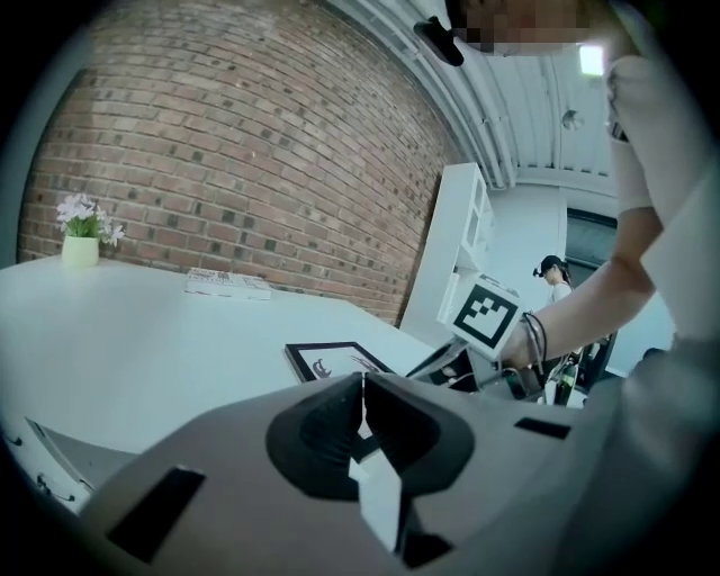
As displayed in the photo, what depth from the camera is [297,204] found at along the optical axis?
0.639 metres

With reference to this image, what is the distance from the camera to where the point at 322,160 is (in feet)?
2.094

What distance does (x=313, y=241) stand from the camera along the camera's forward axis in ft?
2.390

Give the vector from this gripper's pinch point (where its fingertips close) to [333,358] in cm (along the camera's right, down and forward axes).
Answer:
(-5.3, 6.8, 16.8)

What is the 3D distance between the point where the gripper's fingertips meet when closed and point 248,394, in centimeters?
14.5

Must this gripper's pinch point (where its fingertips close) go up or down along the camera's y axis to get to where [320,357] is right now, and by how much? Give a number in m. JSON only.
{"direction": "down", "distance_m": 0.062}

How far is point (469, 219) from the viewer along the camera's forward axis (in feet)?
3.195

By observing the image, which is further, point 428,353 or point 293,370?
point 428,353

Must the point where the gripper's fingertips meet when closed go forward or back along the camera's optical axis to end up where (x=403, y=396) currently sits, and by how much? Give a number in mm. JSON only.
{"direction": "back", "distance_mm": 37}

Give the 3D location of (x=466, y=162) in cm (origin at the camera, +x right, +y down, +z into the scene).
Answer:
(120.8, -142.4, 147.0)

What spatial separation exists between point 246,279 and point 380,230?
739 mm

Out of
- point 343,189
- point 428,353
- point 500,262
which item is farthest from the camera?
point 500,262

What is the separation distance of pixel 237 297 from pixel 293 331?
231mm

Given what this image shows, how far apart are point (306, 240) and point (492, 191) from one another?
2.528 m

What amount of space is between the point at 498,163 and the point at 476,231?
127.1 centimetres

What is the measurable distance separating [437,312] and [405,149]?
3.571 ft

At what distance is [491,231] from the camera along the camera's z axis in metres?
1.516

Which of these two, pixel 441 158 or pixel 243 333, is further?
pixel 441 158

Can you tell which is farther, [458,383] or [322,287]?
[322,287]

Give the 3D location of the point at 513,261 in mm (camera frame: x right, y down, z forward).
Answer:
(1798, -311, 1568)

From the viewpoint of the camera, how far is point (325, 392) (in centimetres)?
7.9

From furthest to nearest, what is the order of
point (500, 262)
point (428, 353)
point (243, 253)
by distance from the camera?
point (500, 262) > point (243, 253) > point (428, 353)

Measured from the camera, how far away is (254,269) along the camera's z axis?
0.606 metres

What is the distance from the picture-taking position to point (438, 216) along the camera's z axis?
3.616 ft

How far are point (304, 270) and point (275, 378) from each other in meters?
0.601

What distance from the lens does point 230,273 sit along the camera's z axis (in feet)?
1.677

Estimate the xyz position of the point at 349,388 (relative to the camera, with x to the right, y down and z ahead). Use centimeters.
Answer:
(-0.6, 5.7, 8.8)
